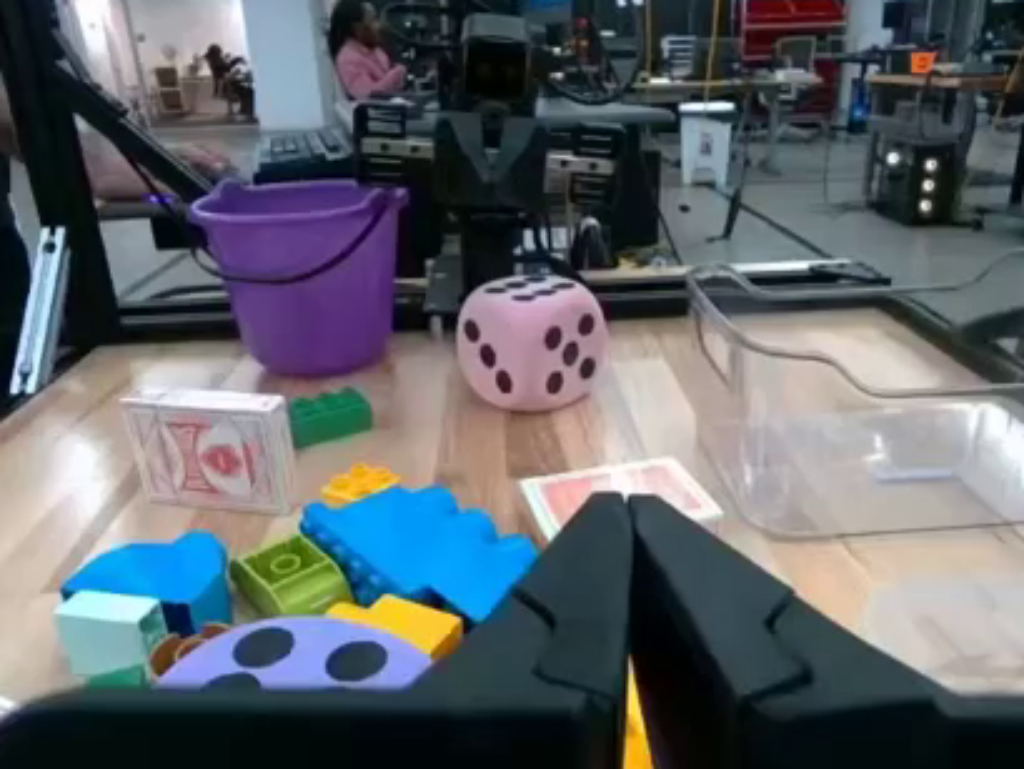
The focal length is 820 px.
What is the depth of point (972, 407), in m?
0.403
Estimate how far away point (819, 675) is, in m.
0.061
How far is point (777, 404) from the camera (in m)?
0.400
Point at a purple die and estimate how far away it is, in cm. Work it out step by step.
Location: (281, 655)
Edges: (191, 652), (421, 652)
Size in pixels = 421 - 191 = 230 px
Real size ~ 6.6 cm
Distance from the camera = focal length * real size / size in pixels = 820 * 6.6 / 230 = 23.5 cm
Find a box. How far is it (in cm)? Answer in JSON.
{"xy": [214, 449], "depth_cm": 44.9}
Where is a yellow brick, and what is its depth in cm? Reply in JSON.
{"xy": [426, 624], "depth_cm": 31.9}
